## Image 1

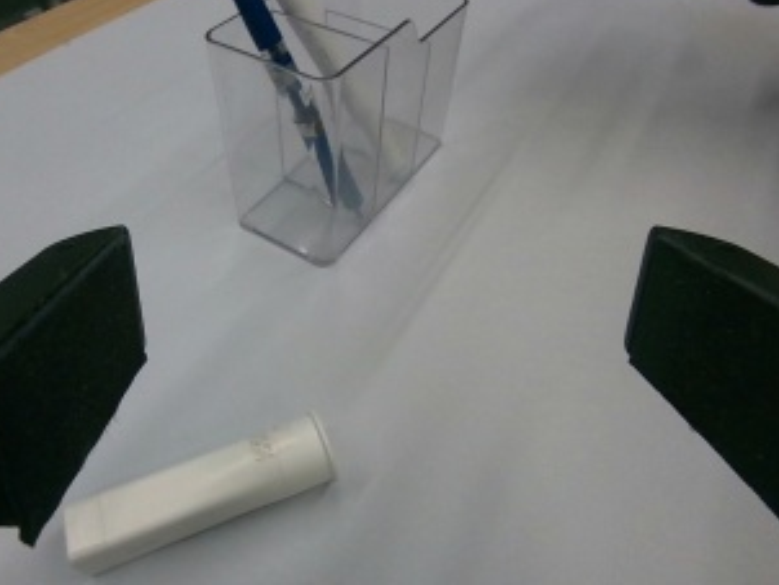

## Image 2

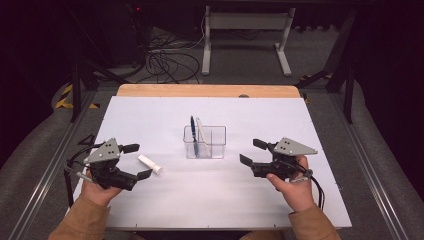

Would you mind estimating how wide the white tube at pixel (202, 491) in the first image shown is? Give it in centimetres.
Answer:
I'd estimate 2.3 cm.
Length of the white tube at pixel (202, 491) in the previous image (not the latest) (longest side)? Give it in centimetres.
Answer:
I'd say 8.8 cm.
